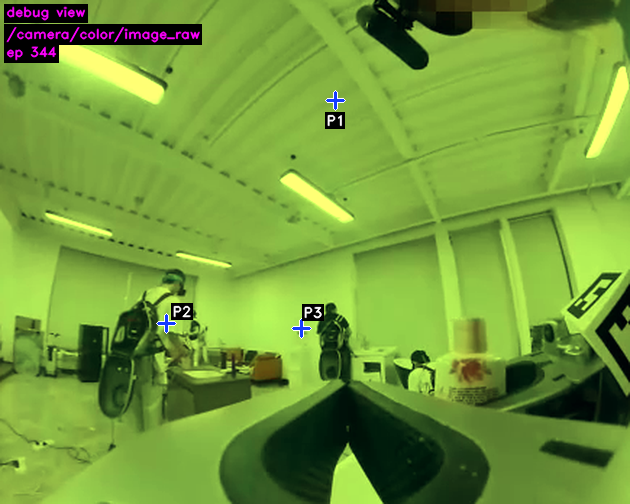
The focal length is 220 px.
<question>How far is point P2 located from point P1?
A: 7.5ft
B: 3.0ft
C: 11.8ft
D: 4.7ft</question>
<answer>A: 7.5ft</answer>
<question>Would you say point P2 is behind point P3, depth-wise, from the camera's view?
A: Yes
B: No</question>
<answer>B: No</answer>
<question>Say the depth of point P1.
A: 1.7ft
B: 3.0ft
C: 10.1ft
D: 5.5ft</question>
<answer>D: 5.5ft</answer>
